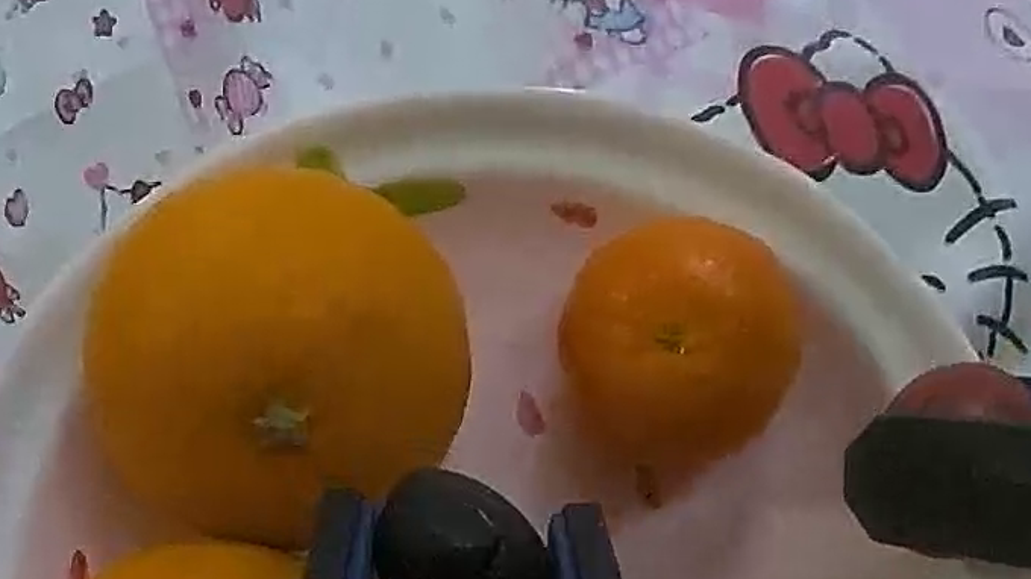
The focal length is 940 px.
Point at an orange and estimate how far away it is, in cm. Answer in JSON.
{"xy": [279, 335], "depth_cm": 13.0}
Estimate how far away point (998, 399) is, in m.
0.125
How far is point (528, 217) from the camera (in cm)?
18.3
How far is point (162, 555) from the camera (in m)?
0.129
